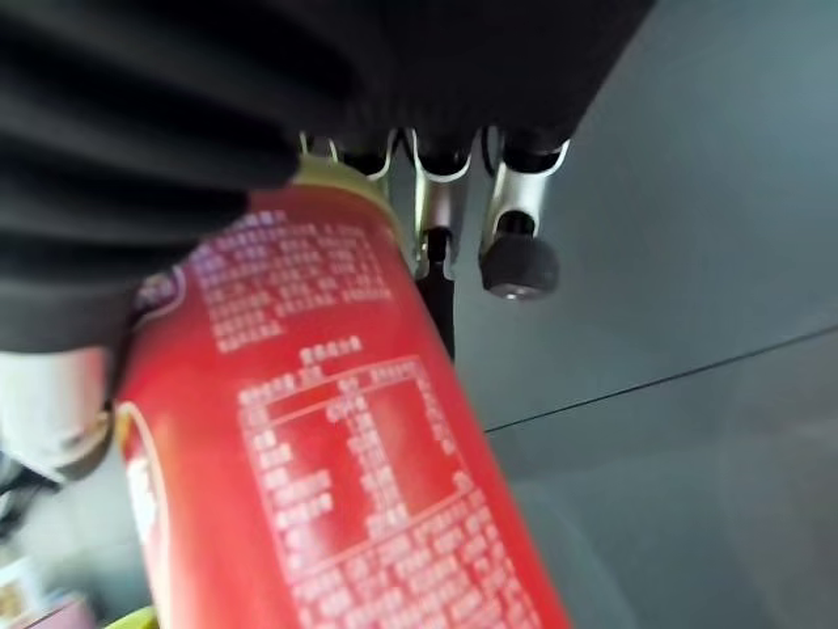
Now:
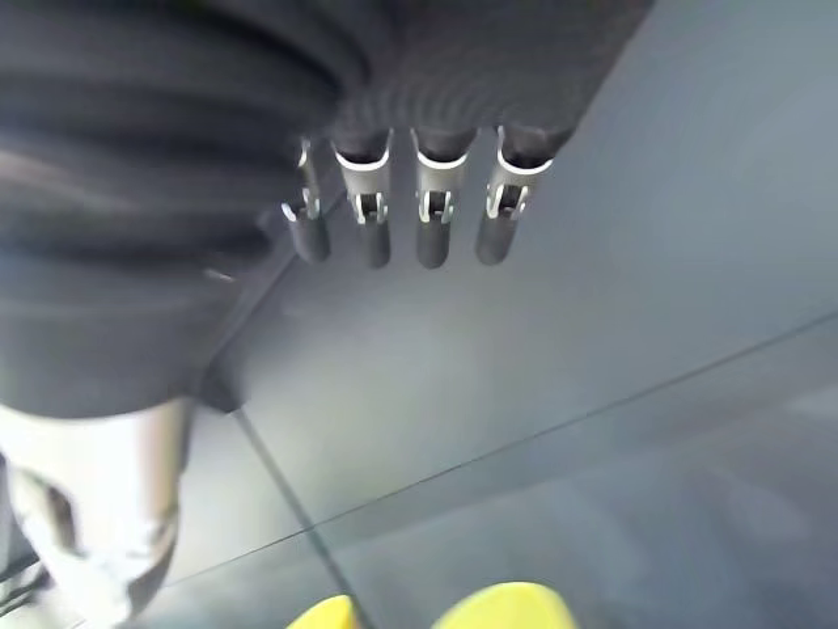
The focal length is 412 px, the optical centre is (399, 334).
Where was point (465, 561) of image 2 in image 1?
hidden
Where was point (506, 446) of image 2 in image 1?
[551, 402]
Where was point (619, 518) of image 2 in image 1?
[695, 512]
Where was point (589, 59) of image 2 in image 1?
on the gripper
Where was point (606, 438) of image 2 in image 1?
[701, 403]
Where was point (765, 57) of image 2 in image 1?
out of view
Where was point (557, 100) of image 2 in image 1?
on the gripper
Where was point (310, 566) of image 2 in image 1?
hidden
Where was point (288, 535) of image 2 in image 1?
hidden
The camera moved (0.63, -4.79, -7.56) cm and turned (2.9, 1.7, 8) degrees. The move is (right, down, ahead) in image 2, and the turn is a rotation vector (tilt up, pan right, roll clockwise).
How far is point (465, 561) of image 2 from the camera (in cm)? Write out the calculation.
In image 1: hidden, so can't triangulate
Depth by eye ≈ 37.5 cm
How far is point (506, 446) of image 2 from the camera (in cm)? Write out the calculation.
In image 1: (551, 402)
Lens distortion: small
Corrected for the turn = (551, 402) rotated by (-2.9, -1.7, -8) degrees = (548, 402)
Disparity in y = 402 − 446 = -44 px
Pixels from centre = 402 − 334 = 68 px
Depth = (focal length × move down − pixels from centre × move ahead) / disparity = (412 × (-4.79) − 68 × (-7.56)) / (-44) = (-1973.48 − (-514.08)) / (-44) = -1459.4 / (-44) = 33.2 cm
